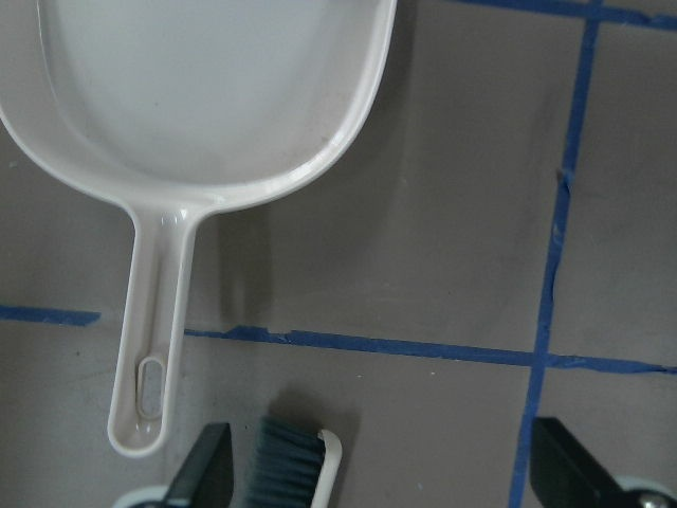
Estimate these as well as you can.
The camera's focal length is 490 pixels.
Along where the gripper points, the separation between its tips and the handle near (x=165, y=320) is 11.3 centimetres.
To aim the arm at the handle near (x=165, y=320), jog it 10.9 centimetres left and 0.9 centimetres up.
